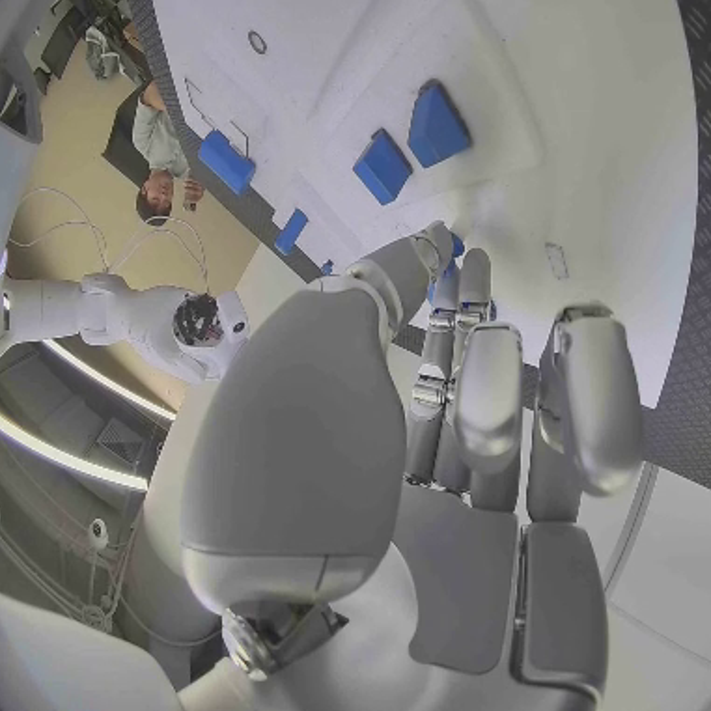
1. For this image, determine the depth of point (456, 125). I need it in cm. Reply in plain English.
The distance from the camera to point (456, 125) is 6.8cm.
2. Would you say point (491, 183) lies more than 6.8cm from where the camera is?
yep
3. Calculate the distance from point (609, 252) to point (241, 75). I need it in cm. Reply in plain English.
Taking depth into account, point (609, 252) and point (241, 75) are 22.0cm apart.
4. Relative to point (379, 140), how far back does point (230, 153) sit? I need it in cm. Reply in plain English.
The depth of point (230, 153) exceeds that of point (379, 140) by 11.4cm.
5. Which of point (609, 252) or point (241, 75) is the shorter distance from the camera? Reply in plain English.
Comparing point (609, 252) with point (241, 75), the nearer to the camera is point (609, 252).
